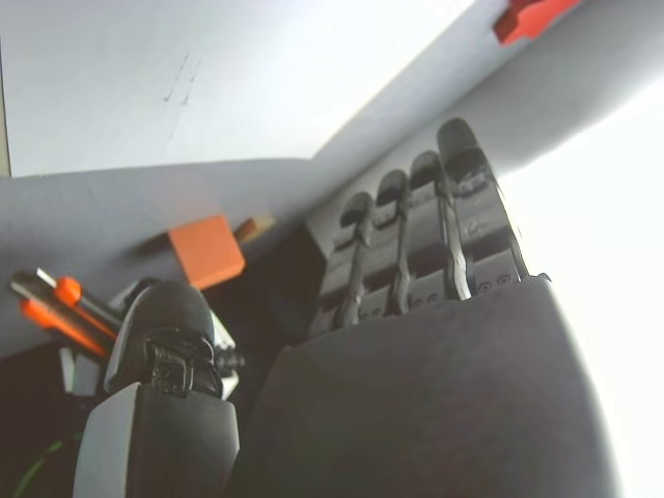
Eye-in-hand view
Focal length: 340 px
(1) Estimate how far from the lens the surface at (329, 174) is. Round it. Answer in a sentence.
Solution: The surface at (329, 174) sits 41 centimetres from the camera.
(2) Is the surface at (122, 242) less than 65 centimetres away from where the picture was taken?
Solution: Yep.
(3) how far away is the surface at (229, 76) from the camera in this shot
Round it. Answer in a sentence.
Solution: The camera sees the surface at (229, 76) at a depth of 17 centimetres.
